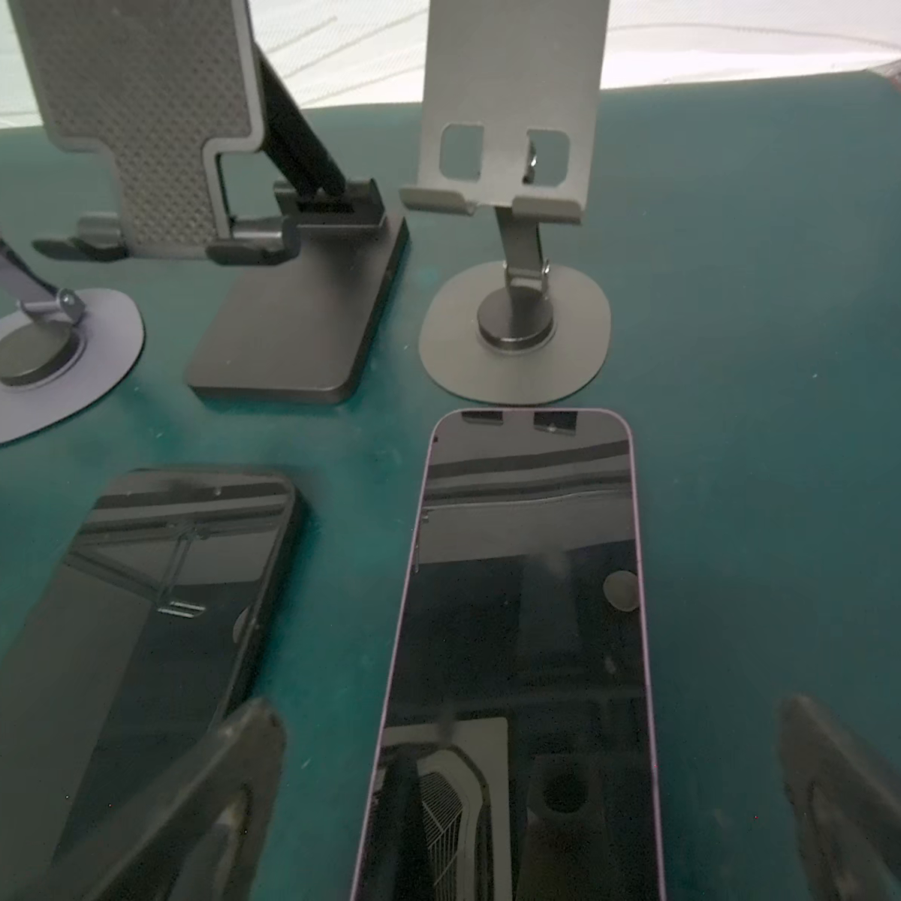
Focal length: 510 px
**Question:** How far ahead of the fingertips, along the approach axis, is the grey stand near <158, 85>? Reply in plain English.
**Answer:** The grey stand near <158, 85>: 11.1 centimetres.

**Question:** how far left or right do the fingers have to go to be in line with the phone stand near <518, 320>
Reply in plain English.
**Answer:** Estimate: 0.3 centimetres right.

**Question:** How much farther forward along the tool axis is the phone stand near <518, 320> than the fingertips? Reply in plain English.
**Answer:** It's 16.3 centimetres.

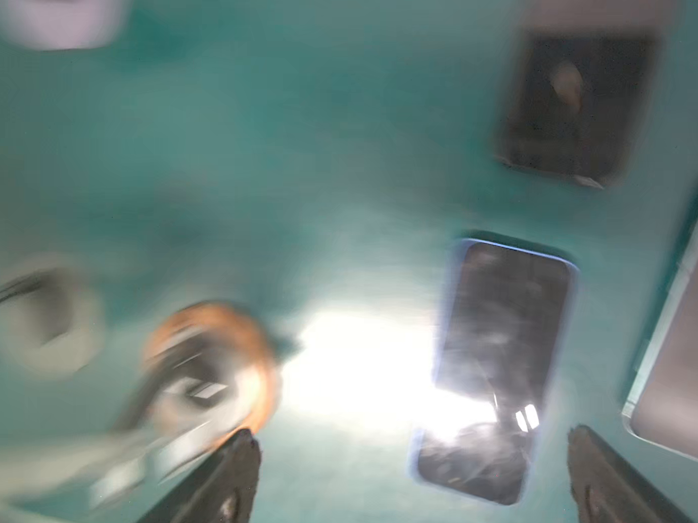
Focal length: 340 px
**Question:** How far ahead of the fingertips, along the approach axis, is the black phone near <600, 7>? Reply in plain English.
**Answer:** The black phone near <600, 7>: 16.0 centimetres.

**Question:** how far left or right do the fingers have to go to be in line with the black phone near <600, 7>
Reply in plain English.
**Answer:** Estimate: 10.8 centimetres right.

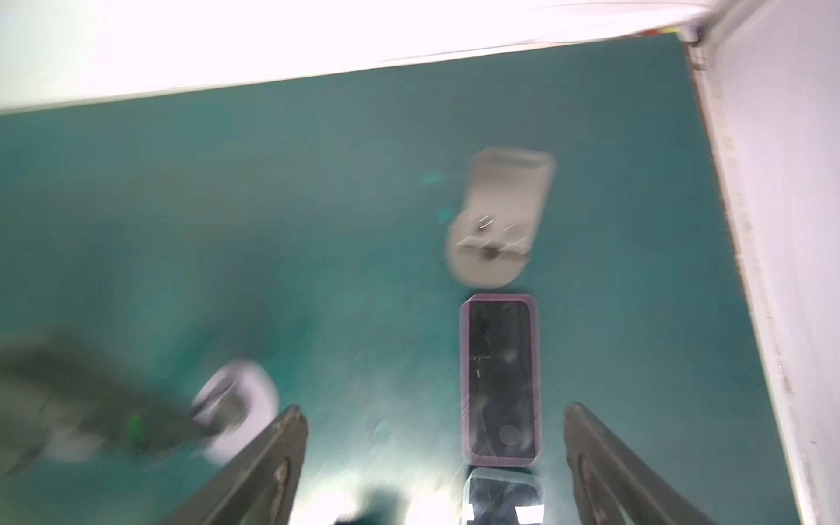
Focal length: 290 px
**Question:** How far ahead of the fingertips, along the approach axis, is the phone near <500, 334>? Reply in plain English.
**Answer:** The phone near <500, 334>: 18.2 centimetres.

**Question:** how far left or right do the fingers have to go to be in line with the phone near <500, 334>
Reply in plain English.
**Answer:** Estimate: 8.1 centimetres right.

